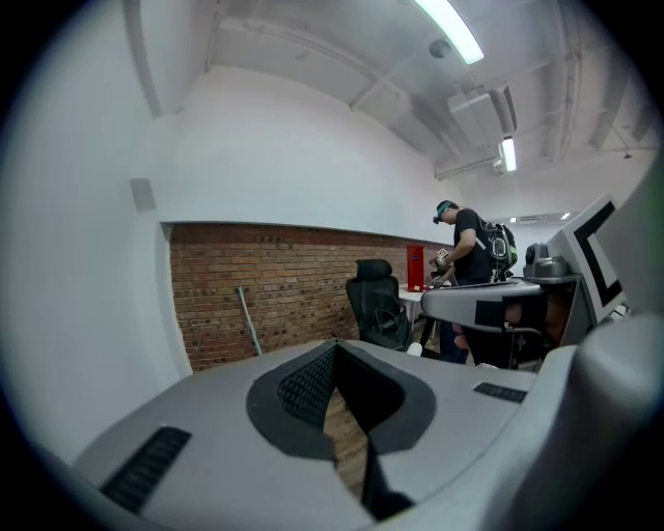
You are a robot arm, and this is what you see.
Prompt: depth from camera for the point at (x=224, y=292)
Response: 105 centimetres.

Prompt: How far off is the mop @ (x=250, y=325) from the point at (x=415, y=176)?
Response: 295 centimetres.

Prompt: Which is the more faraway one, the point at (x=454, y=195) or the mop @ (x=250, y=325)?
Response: The point at (x=454, y=195).

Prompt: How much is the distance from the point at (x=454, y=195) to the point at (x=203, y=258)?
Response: 508 centimetres.

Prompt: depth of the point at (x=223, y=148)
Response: 86 centimetres.

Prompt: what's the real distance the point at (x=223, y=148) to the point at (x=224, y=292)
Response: 109 centimetres.

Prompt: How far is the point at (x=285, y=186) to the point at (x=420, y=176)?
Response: 237 centimetres.

